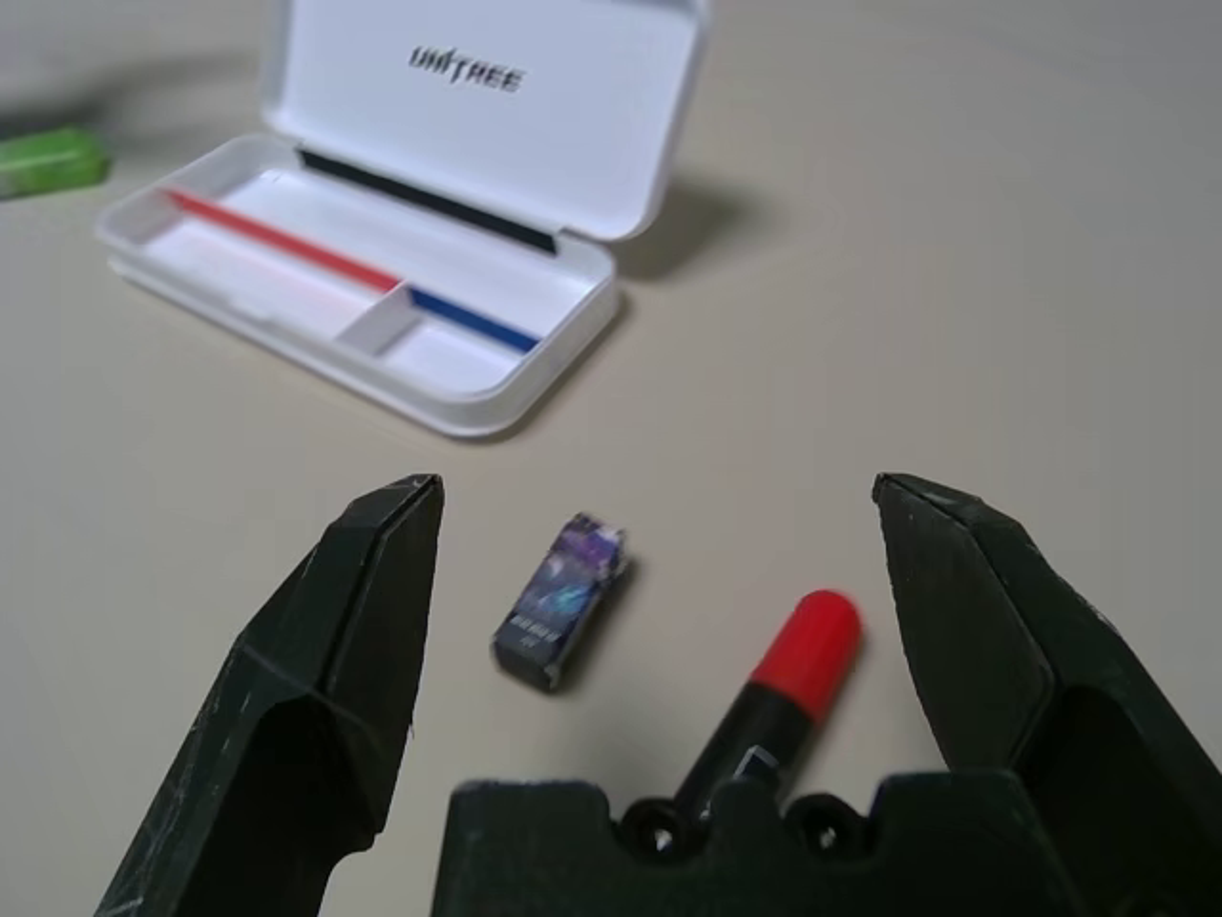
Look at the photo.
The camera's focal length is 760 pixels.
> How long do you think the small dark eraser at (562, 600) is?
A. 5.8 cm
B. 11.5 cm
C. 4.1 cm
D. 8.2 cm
C.
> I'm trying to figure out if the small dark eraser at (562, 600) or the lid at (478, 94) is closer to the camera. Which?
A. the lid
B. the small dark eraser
B.
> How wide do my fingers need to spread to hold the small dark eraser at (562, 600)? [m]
0.016 m.
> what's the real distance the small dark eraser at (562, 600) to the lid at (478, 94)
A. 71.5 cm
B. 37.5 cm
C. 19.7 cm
C.
